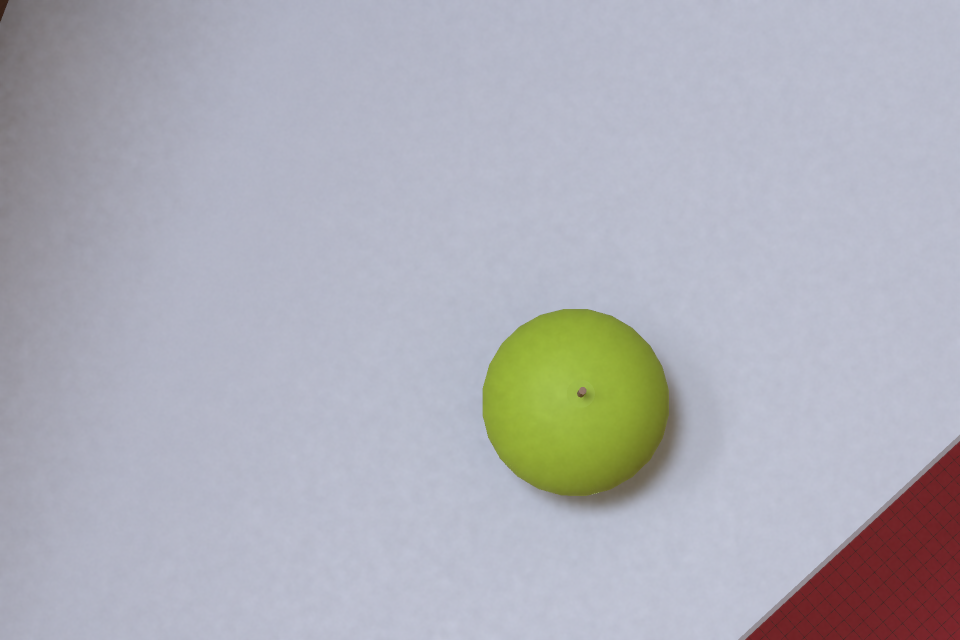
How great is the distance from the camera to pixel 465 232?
0.647 metres

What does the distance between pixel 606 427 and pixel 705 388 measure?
0.075 metres

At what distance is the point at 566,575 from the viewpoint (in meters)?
0.629

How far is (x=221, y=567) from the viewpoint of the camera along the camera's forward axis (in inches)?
24.73

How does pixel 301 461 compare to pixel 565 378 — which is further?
pixel 301 461

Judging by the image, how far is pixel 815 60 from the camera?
657mm

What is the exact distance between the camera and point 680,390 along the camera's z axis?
639mm

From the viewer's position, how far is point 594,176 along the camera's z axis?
65.0 cm

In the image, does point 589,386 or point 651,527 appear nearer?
point 589,386

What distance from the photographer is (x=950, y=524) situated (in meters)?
1.502

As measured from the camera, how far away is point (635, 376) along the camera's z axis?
1.912 feet

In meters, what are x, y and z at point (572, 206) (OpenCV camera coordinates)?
(0.035, -0.043, 0.648)

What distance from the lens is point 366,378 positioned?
63.8 centimetres

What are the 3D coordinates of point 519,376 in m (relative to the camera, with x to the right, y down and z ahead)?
(0.014, 0.019, 0.583)

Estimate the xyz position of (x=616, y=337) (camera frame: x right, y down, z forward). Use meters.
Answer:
(0.047, 0.006, 0.588)

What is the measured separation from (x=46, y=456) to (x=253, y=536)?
3.26 inches

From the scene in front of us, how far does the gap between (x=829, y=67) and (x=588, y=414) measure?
7.12 inches

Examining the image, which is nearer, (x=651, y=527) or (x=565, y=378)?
(x=565, y=378)

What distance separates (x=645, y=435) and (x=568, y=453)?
28 millimetres

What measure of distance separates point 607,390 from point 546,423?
2.3cm

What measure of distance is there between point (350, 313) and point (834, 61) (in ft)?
0.688
